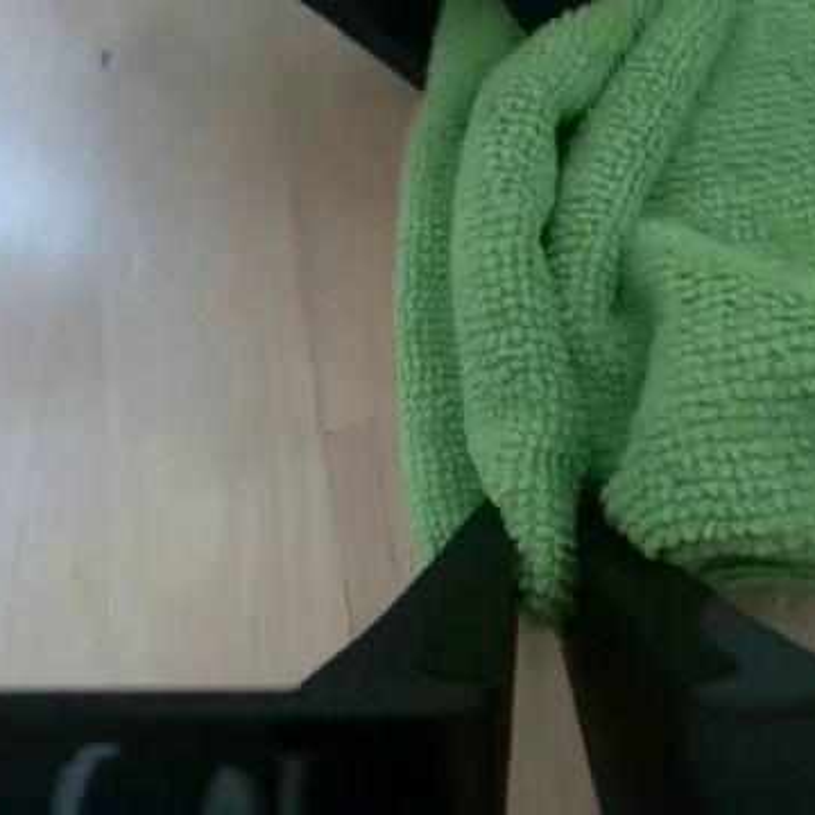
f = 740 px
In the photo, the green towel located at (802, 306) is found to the right of the gripper.
